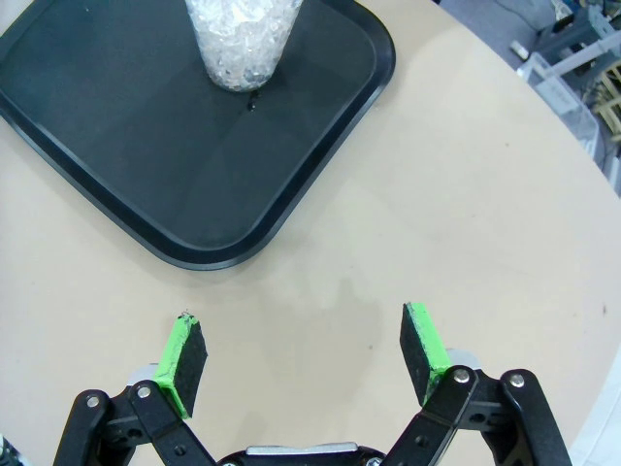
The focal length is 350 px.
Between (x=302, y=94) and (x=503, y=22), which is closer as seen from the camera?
(x=302, y=94)

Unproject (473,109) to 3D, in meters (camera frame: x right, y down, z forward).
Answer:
(0.151, -0.124, 0.296)

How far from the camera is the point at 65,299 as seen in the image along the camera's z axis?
215mm

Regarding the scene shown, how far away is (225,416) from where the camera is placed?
0.733 ft

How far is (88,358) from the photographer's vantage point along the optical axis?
8.33 inches

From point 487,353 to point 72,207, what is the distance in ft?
1.181

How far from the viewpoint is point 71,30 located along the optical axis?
219 mm

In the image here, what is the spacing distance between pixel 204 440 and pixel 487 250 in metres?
0.273

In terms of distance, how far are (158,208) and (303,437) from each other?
0.195 metres

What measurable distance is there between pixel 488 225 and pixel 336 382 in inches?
7.22

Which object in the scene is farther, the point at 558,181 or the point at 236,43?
the point at 558,181

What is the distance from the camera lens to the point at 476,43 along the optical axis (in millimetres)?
312

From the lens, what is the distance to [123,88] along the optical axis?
229mm

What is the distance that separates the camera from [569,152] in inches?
12.55

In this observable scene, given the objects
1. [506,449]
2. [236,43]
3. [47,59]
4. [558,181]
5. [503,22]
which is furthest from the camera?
[503,22]

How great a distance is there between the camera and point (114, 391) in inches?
8.33

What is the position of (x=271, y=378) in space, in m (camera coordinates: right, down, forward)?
(-0.031, 0.097, 0.234)
